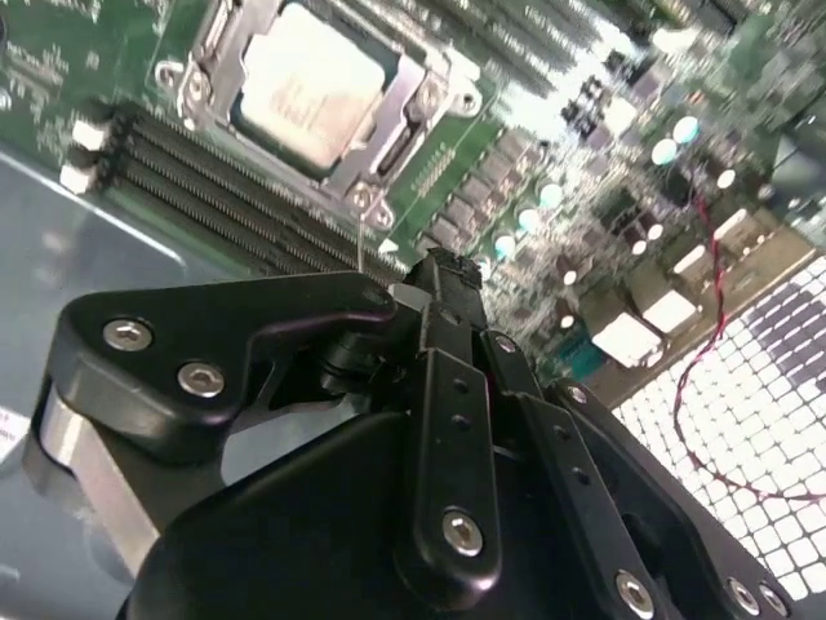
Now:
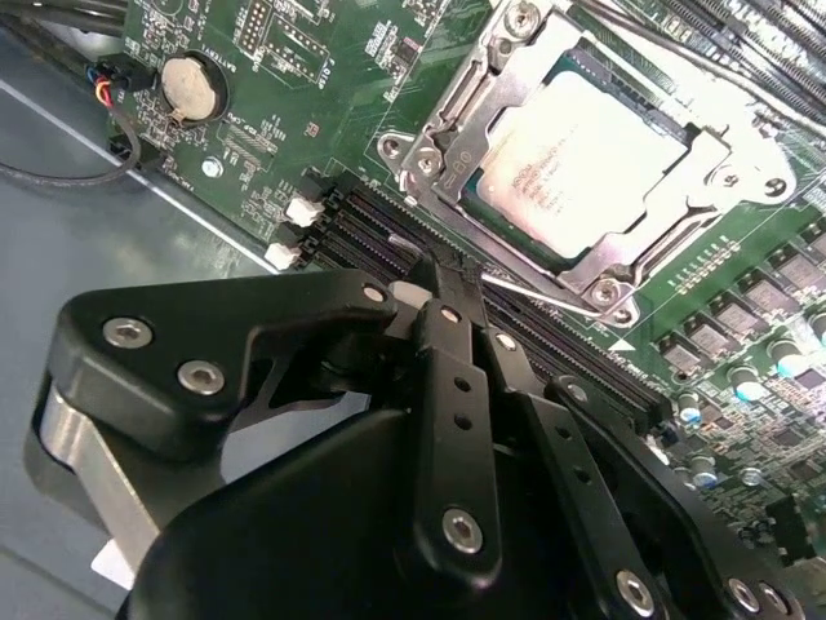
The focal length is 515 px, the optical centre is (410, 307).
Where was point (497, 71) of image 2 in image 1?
[240, 4]
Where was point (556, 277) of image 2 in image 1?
[320, 186]
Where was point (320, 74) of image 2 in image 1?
[92, 8]
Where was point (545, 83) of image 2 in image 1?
[278, 13]
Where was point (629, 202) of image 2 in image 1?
[361, 117]
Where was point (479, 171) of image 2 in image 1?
[240, 94]
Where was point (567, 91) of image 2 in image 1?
[295, 20]
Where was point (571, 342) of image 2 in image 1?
[348, 247]
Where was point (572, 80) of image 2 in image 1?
[298, 11]
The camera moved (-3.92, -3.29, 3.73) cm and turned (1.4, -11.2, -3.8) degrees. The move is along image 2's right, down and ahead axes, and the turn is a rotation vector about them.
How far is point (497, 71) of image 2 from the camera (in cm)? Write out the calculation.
Match in image 1: (240, 4)
Lens distortion: small
With the camera's turn undone = (240, 4) rotated by (-1.4, 11.2, 3.8) degrees = (366, 25)
Shift in x = 366 - 497 = -131 px
Pixels from centre = 366 - 410 = -44 px
Depth = (focal length · move right - pixels from centre · move ahead) / shift = (515 · (-3.92) - (-44) · 3.73) / (-131) = (-2018.8 - (-164.12)) / (-131) = -1854.68 / (-131) = 14.2 cm
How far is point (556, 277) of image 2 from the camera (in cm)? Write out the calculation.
Match in image 1: (320, 186)
Lens distortion: small
With the camera's turn undone = (320, 186) rotated by (-1.4, 11.2, 3.8) degrees = (429, 198)
Shift in x = 429 - 556 = -127 px
Pixels from centre = 429 - 410 = 19 px
Depth = (focal length · move right - pixels from centre · move ahead) / shift = (515 · (-3.92) - 19 · 3.73) / (-127) = (-2018.8 - 70.87) / (-127) = -2089.67 / (-127) = 16.5 cm
